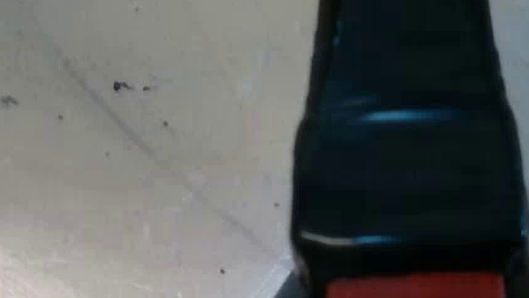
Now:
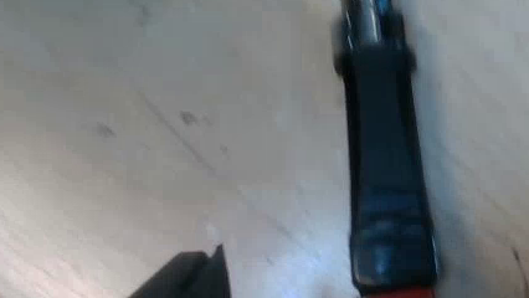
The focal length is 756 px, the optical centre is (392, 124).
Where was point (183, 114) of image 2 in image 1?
[114, 80]
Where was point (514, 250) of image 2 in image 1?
out of view
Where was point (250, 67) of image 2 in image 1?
[206, 21]
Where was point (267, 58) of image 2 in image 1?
[229, 10]
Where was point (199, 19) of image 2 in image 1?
out of view
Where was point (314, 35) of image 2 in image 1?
out of view
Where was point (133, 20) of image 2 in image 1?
out of view
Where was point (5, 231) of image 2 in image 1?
out of view
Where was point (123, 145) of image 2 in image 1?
[32, 120]
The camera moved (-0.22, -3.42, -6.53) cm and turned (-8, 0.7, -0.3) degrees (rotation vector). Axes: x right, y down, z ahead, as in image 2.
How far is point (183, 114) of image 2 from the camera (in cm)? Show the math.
In image 1: (114, 80)
Lens distortion: small
Corrected for the turn = (114, 80) rotated by (8, -0.7, 0.3) degrees = (99, -29)
Shift in y = -29 - 114 = -143 px
Pixels from centre = -29 - 124 = -153 px
Depth = (focal length * move down - pixels from centre * move ahead) / shift = (756 * (-3.42) - (-153) * (-6.53)) / (-143) = (-2585.52 - 999.09) / (-143) = -3584.61 / (-143) = 25.1 cm
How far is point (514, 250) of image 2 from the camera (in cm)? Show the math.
In image 1: out of view, so can't triangulate
Depth ≈ 24.4 cm
